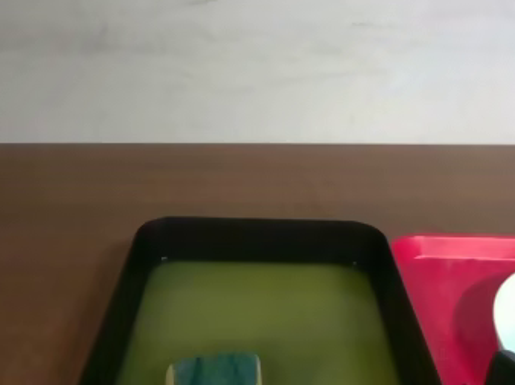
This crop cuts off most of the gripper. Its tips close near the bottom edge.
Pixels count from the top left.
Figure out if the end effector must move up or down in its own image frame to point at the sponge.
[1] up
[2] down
2
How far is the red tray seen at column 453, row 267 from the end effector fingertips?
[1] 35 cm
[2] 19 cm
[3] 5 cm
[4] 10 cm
1
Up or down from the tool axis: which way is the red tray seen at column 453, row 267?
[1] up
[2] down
2
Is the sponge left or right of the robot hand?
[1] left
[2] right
1
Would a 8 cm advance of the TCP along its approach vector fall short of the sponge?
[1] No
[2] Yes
2
